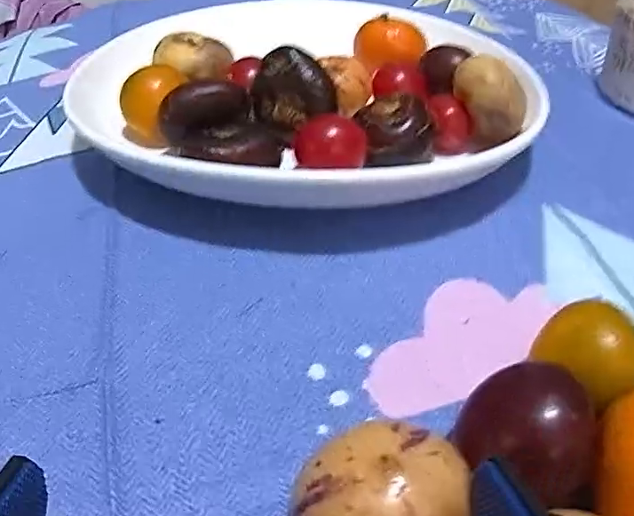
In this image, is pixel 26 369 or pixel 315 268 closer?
pixel 26 369

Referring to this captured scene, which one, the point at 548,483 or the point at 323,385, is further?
the point at 323,385

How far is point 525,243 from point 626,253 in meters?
0.054

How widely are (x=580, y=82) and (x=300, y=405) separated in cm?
36.5

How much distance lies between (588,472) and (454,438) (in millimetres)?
37

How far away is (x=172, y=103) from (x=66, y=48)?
258mm

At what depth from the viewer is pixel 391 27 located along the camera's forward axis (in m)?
0.307

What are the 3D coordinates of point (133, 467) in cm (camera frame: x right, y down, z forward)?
(-5.2, 6.0, 14.2)

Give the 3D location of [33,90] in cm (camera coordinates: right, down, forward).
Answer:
(-20.1, -12.8, 34.6)

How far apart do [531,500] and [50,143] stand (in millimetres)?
299

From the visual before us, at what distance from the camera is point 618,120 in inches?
13.42

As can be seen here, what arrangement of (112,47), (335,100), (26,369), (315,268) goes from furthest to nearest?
(112,47), (335,100), (315,268), (26,369)

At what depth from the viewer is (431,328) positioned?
0.187 m

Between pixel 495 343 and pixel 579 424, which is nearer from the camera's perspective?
pixel 579 424

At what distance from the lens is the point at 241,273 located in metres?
0.204

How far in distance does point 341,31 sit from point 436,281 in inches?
9.49

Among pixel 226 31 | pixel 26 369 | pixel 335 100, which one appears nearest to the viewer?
pixel 26 369

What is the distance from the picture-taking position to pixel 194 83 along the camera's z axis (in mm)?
223

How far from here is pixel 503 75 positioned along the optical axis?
0.775ft

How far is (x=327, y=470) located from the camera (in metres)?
0.115

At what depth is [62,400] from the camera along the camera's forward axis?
0.158m

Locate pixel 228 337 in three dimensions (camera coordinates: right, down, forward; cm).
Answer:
(-3.0, 2.7, 18.0)

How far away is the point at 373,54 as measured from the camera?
1.013ft
